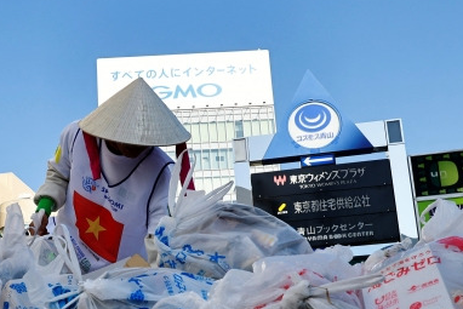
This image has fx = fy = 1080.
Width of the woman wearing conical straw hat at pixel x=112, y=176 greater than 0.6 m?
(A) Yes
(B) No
B
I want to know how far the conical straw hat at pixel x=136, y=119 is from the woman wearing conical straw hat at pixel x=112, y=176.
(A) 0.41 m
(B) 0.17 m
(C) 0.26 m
C
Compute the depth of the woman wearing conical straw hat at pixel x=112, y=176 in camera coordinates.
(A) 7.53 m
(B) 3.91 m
B
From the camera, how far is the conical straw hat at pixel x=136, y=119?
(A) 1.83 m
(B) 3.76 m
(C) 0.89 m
B
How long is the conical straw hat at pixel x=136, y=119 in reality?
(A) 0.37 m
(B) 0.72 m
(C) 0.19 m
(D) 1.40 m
A
